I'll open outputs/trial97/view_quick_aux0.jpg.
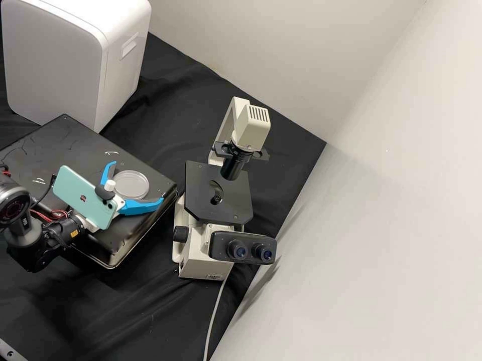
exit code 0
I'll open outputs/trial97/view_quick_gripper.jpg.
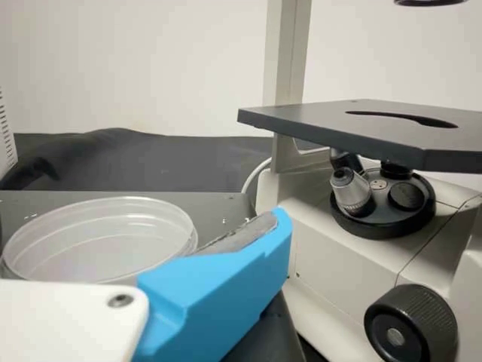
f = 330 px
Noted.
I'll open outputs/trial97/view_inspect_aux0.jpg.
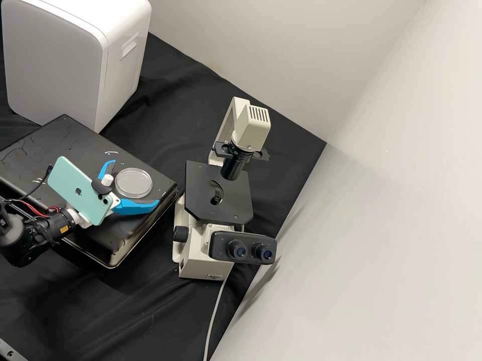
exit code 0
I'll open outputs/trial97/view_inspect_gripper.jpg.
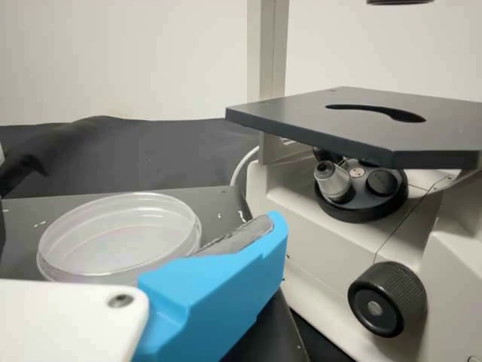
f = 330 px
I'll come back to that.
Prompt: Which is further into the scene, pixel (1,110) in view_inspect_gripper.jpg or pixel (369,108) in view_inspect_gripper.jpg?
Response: pixel (1,110) in view_inspect_gripper.jpg

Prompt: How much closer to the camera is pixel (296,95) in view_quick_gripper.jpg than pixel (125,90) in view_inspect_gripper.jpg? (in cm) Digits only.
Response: 67.0

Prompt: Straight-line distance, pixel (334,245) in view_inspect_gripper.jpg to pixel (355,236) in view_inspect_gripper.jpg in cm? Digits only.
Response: 1.9

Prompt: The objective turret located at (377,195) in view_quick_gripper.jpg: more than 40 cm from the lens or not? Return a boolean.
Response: False

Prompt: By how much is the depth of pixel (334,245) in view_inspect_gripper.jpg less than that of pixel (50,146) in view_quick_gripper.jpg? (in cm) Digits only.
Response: 27.2

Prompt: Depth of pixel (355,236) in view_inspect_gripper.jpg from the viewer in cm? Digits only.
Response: 25.6

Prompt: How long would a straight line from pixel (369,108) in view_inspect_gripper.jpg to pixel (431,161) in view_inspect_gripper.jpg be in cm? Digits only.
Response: 11.9

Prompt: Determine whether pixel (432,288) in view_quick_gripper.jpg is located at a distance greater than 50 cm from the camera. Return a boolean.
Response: False

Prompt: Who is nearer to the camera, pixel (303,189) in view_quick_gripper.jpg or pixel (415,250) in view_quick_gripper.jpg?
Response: pixel (415,250) in view_quick_gripper.jpg

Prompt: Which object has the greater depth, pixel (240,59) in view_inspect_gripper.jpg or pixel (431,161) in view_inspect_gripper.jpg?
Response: pixel (240,59) in view_inspect_gripper.jpg

